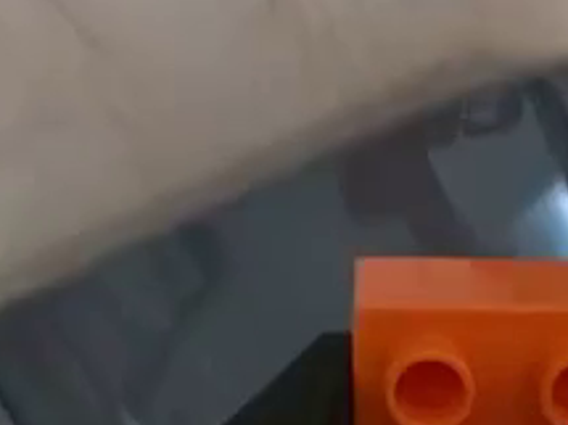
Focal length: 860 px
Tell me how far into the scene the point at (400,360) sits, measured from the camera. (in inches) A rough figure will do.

3 in.

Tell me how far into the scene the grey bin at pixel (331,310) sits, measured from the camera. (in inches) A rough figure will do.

9 in.

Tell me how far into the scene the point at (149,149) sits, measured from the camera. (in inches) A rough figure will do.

9 in.

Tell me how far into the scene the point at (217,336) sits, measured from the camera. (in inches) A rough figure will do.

9 in.

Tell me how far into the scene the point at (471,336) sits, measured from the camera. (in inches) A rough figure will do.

3 in.

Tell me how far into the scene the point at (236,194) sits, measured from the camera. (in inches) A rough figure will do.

9 in.

